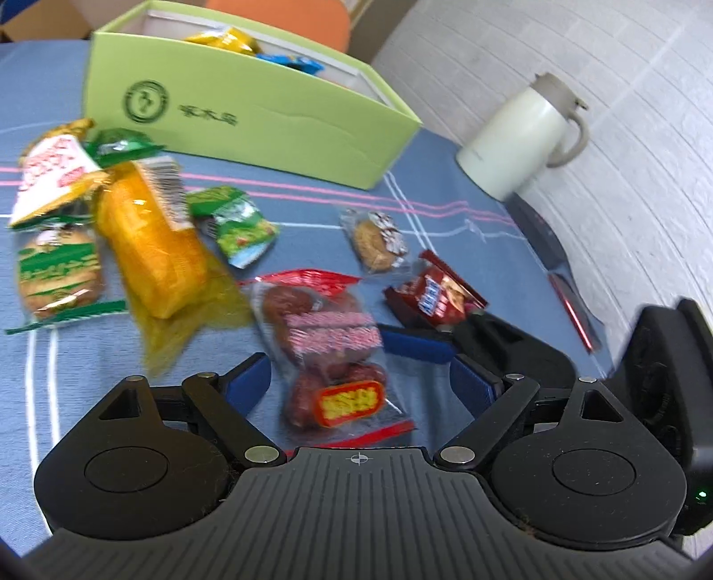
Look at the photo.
- Distance from the cream jug at column 522, row 134 to the cake packet at column 152, row 250 in inches? No need to be exact. Number only.
= 23
- Work out how far the cream jug at column 522, row 134 is from the camera's viewpoint. Give it in inches. No need to be exact. Number only.
= 19
- distance the box at column 268, row 112 and point column 236, row 341
Give it in inches. No need to be exact. Number only.
= 7
- Please verify whether the lens is less than 3 in from the cake packet at column 152, row 250. Return a boolean.
= false
- Which one is more in the foreground, the table at column 446, row 179 or the box at column 268, row 112?
= box
- Distance of point column 122, row 392 from the lens in inches? No need to be exact. Number only.
= 3
- please estimate depth for point column 208, row 36
Give it in inches. No need to be exact. Number only.
= 8
